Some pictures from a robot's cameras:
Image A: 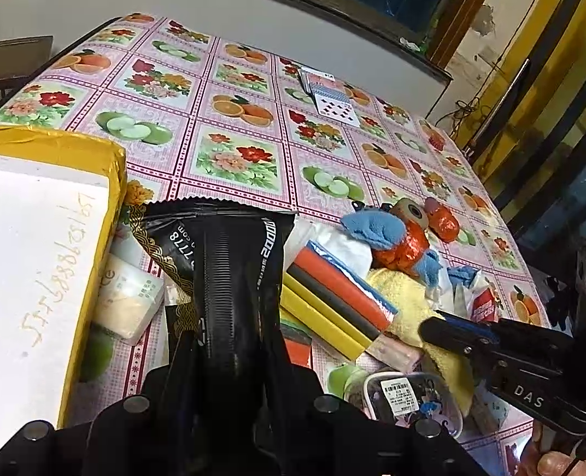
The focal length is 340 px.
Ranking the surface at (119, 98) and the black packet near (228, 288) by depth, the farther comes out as the surface at (119, 98).
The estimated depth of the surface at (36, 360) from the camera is 5.5 inches.
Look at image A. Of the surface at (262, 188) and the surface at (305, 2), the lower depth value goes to the surface at (262, 188).
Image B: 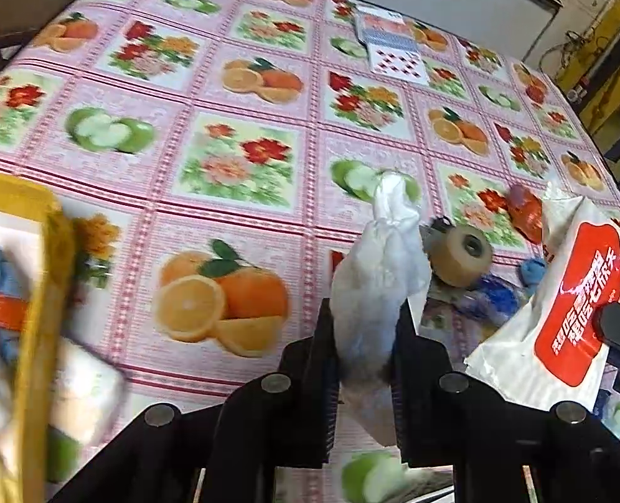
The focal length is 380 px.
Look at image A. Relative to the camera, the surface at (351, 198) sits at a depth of 16.2 inches.
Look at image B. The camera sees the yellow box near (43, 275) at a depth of 6.5 inches.
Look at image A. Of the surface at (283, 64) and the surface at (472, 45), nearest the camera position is the surface at (283, 64).
